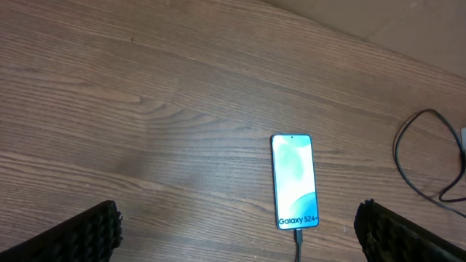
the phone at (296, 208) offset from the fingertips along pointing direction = 22.7 cm
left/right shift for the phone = right: 10.6 cm
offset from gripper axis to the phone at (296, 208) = right: 10.6 cm / down: 21.7 cm
